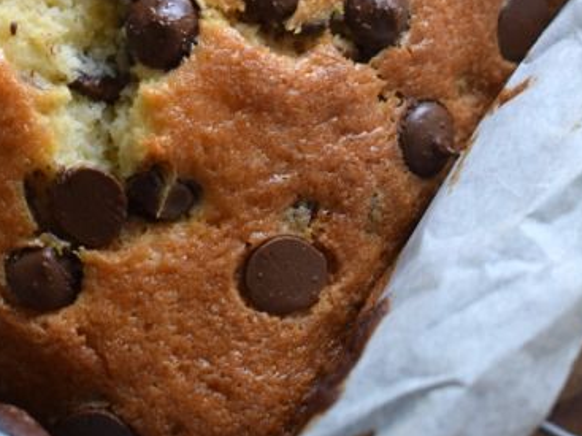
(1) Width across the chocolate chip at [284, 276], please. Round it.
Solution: 1 centimetre.
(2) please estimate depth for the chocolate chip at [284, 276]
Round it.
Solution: 25 centimetres.
